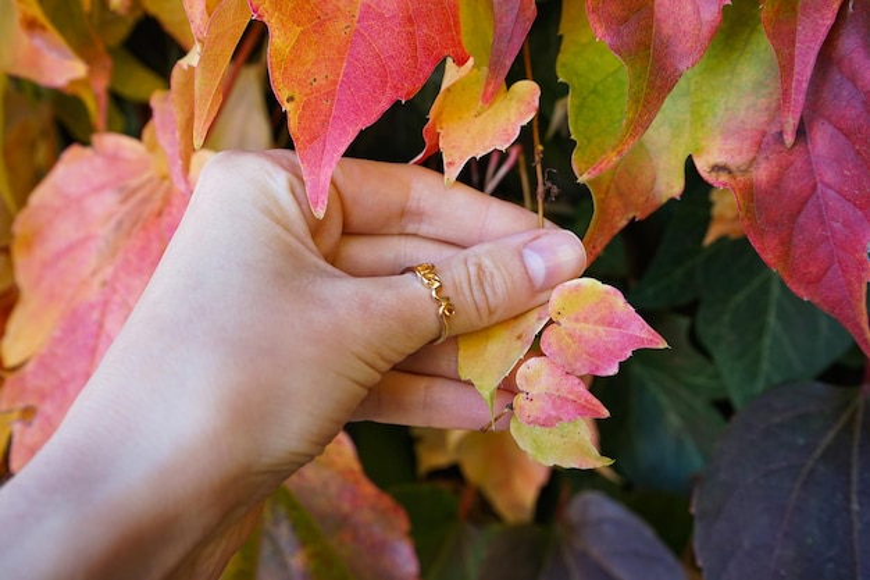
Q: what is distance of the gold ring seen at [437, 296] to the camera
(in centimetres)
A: 33.6 centimetres
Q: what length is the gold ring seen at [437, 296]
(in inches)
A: 0.8 inches
